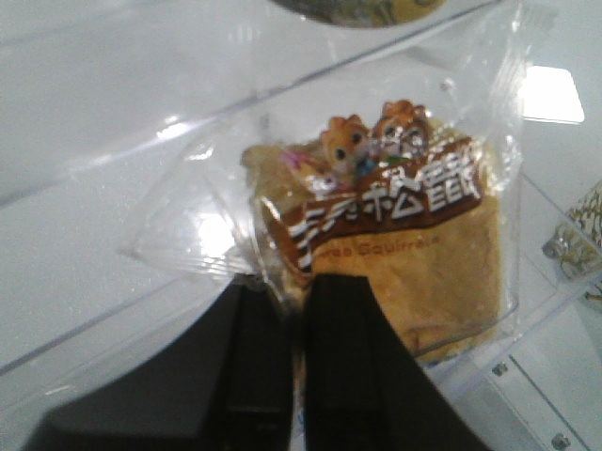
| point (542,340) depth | 11.3 inches |
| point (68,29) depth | 14.2 inches |
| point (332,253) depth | 5.0 inches |
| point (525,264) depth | 12.3 inches |
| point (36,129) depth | 12.3 inches |
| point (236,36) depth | 14.9 inches |
